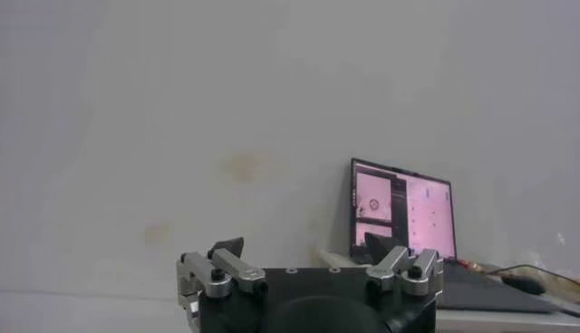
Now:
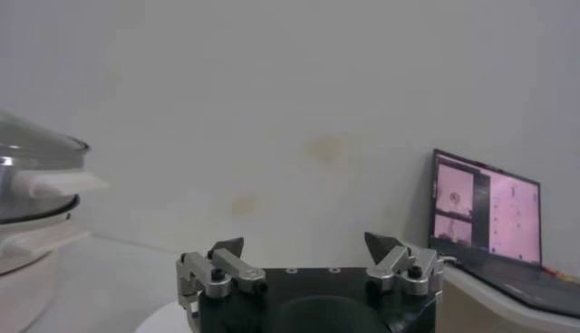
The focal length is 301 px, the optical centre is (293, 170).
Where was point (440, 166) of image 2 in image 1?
[359, 175]
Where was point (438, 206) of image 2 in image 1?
[358, 214]
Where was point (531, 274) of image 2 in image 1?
[445, 270]
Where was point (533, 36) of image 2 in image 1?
[431, 49]
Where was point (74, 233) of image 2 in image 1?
out of view
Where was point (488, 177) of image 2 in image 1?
[404, 181]
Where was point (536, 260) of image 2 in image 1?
[452, 255]
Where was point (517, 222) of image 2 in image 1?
[432, 221]
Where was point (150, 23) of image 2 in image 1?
[27, 41]
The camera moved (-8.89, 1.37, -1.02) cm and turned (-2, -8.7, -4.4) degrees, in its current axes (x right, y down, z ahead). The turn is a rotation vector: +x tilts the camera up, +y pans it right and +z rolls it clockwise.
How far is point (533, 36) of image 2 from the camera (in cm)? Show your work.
Match in image 1: (431, 49)
Lens distortion: small
With the camera's turn undone = (431, 49) rotated by (2, 8.7, 4.4) degrees = (504, 39)
Disparity in x = 504 − 533 = -29 px
Pixels from centre = 504 − 293 = 211 px
Depth = (focal length × move right − pixels from centre × move ahead) / disparity = (301 × (-8.89) − 211 × (-1.02)) / (-29) = (-2675.89 − (-215.22)) / (-29) = -2460.67 / (-29) = 84.9 cm
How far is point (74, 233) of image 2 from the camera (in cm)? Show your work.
Match in image 1: out of view, so can't triangulate
Depth ≈ 36.1 cm
